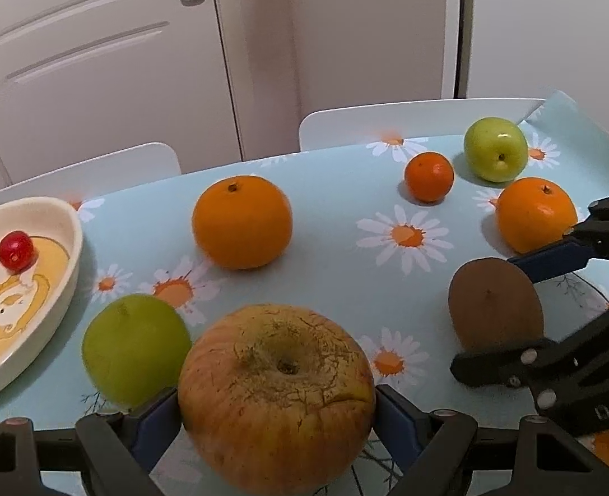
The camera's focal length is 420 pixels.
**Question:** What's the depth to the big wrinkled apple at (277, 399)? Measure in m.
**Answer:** Depth: 0.114 meters.

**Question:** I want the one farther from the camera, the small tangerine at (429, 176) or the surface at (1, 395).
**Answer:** The small tangerine at (429, 176) is the more distant one.

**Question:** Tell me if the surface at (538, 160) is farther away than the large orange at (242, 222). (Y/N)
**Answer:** Y

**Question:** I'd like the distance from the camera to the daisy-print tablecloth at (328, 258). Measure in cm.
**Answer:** About 26.0 centimeters from the camera.

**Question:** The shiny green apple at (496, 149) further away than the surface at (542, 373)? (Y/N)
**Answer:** Y

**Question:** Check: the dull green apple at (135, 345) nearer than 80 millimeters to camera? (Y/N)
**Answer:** N

